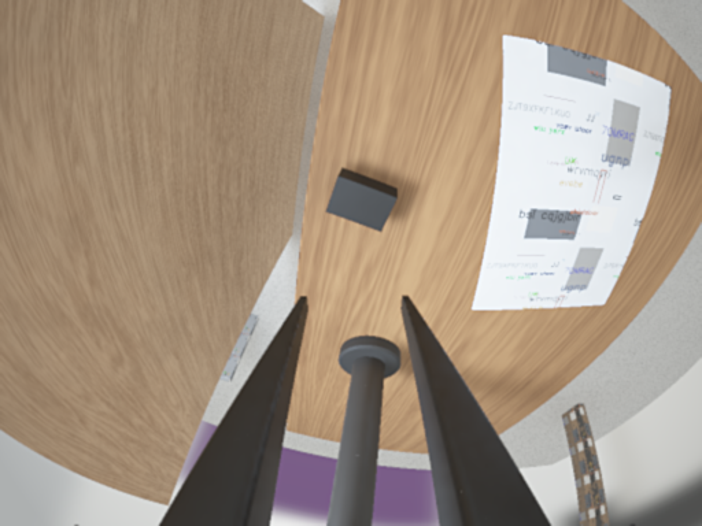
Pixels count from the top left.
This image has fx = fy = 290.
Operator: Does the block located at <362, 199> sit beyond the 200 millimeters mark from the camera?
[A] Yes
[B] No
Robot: A
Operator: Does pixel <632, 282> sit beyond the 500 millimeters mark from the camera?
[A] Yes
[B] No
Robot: B
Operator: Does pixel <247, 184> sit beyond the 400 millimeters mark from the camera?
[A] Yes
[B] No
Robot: A
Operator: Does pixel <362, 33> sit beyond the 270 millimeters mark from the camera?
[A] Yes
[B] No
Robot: B
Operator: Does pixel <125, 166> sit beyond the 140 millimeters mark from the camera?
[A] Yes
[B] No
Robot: A
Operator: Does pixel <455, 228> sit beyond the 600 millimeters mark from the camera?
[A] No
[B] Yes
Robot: A
